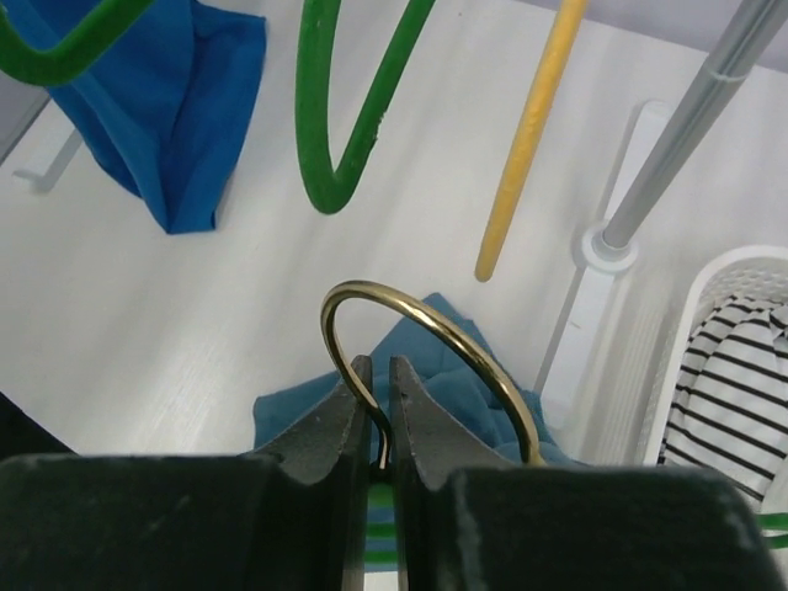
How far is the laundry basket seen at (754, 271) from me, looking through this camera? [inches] 16.5 inches
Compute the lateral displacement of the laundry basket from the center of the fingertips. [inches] right by 12.6 inches
